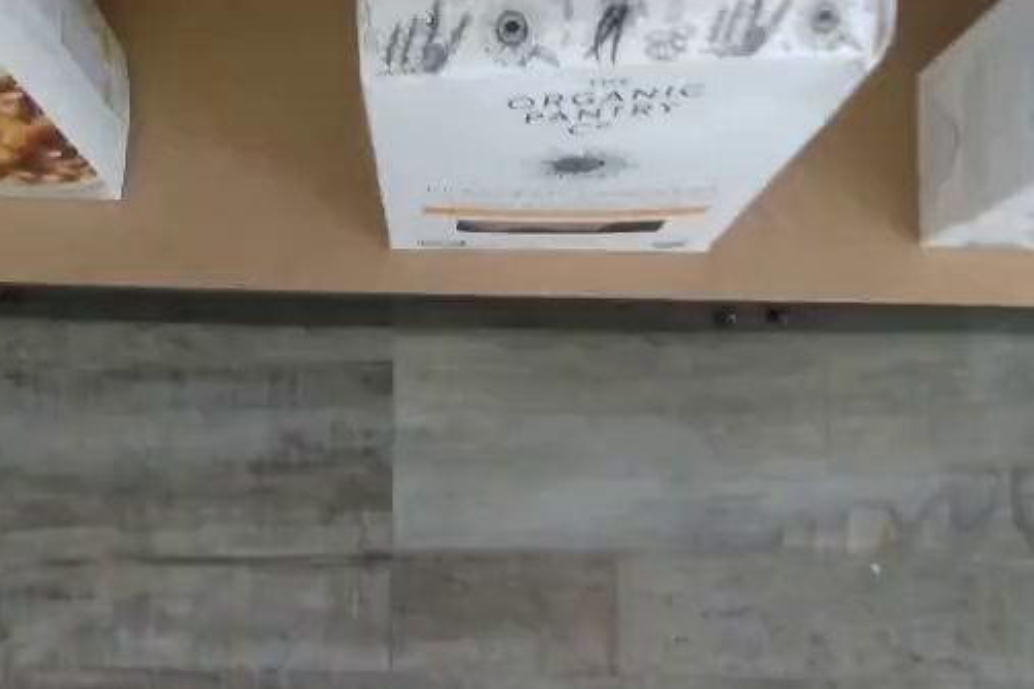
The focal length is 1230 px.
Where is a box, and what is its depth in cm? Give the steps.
Location: (593, 122)
Edges: (371, 122), (825, 122)
Size in the image = 825 - 371 = 454 px
Real size ≈ 11.9 cm
Distance = focal length × real size / size in the image = 1230 × 11.9 / 454 = 32.2 cm
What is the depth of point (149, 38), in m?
0.475
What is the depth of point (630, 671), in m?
0.534
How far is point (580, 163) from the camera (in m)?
0.355
